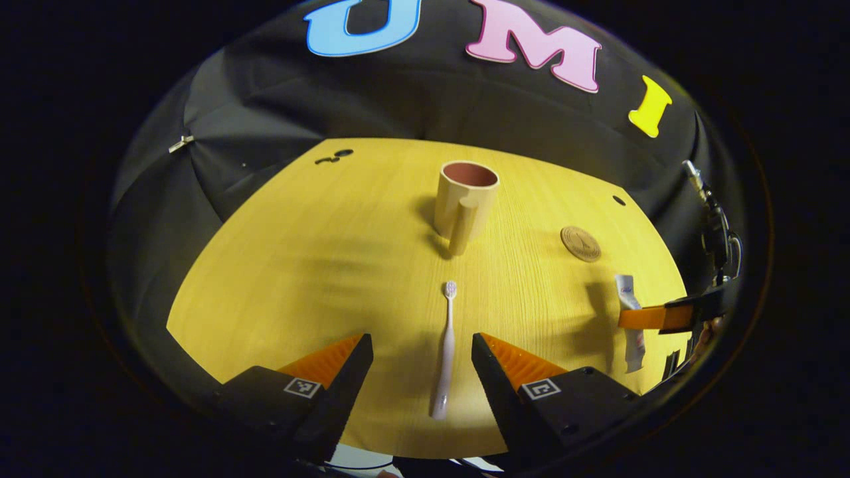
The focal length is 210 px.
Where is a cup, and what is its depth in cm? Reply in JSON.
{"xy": [467, 188], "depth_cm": 22.7}
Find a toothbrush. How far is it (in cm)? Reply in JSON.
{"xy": [441, 403], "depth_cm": 14.6}
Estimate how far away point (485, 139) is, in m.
0.50
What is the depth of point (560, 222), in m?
0.35
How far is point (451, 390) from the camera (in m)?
0.16
